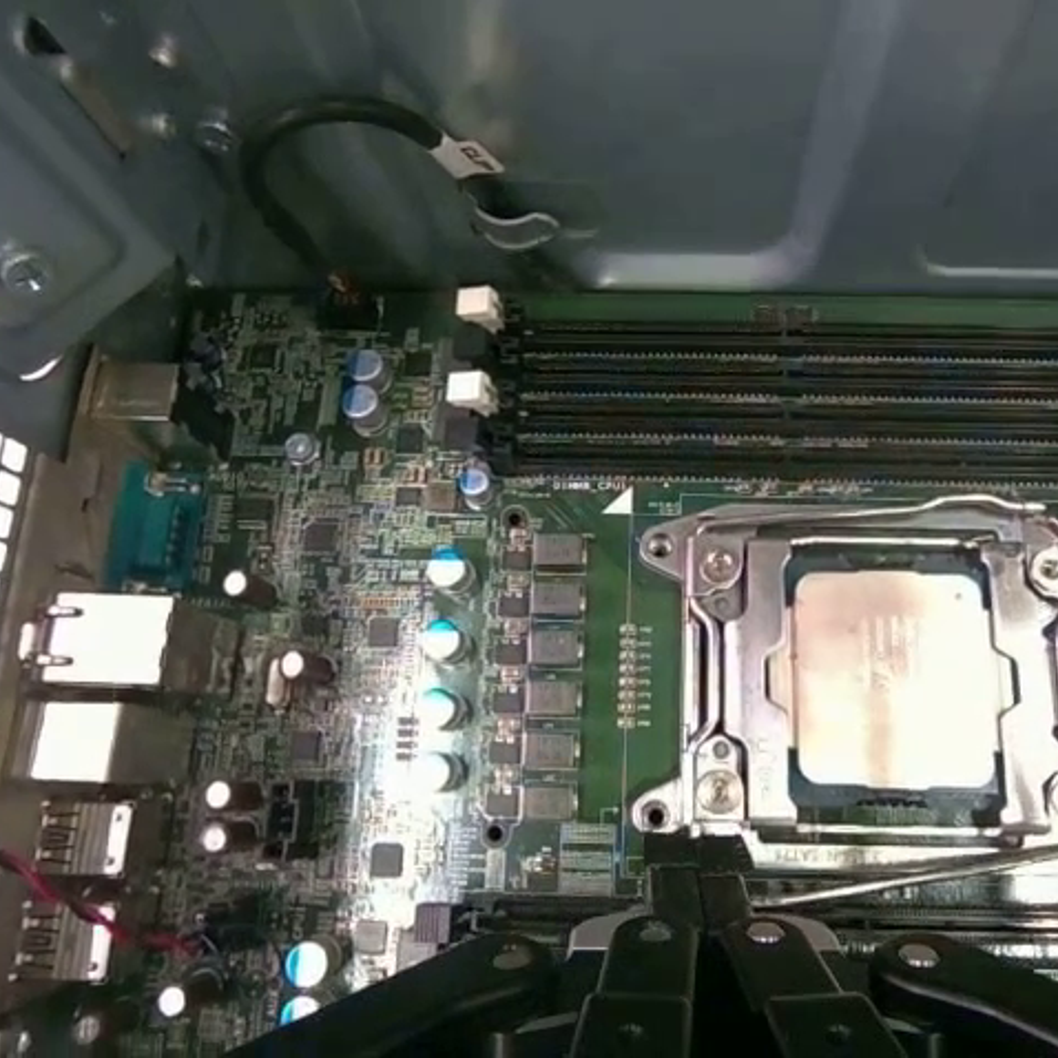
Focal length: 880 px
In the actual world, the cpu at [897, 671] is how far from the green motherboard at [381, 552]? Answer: around 11.4 cm
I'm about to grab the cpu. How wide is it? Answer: around 4.5 cm
